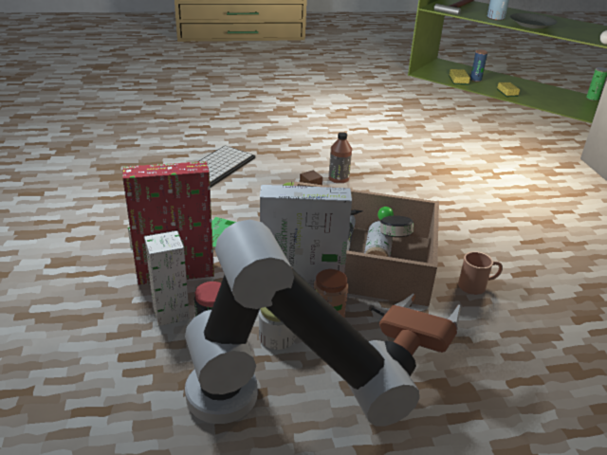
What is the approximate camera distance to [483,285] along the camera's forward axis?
149.1cm

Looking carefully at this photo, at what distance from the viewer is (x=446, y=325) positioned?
1.187 meters

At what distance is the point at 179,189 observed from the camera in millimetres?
1354

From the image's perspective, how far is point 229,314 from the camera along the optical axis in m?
1.049

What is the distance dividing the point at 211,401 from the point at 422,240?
79.4 centimetres

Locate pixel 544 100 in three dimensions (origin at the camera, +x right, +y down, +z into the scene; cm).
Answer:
(103.8, -54.5, 259.6)

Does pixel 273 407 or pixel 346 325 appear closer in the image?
pixel 346 325

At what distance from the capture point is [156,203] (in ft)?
4.464

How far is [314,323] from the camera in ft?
3.440

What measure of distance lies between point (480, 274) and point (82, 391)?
932 millimetres

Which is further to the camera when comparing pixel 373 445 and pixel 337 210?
pixel 337 210

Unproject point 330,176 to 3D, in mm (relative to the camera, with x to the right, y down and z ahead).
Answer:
(87, -163, 1938)

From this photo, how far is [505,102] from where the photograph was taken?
8.439 ft

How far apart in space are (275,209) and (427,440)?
54.7cm

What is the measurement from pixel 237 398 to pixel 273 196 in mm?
412

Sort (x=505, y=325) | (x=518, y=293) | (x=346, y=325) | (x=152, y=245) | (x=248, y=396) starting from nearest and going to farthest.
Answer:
(x=346, y=325) → (x=248, y=396) → (x=152, y=245) → (x=505, y=325) → (x=518, y=293)

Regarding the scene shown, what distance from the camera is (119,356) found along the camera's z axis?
1278 mm
